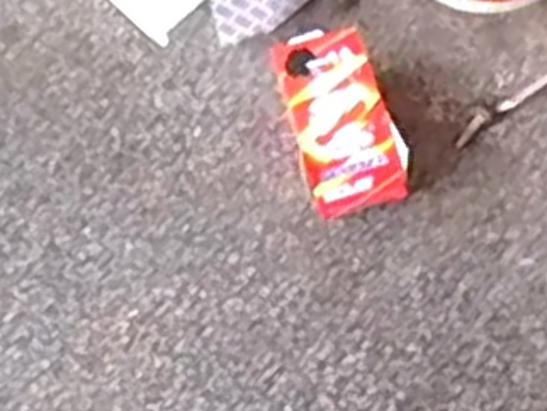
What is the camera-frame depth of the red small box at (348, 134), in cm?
76.7
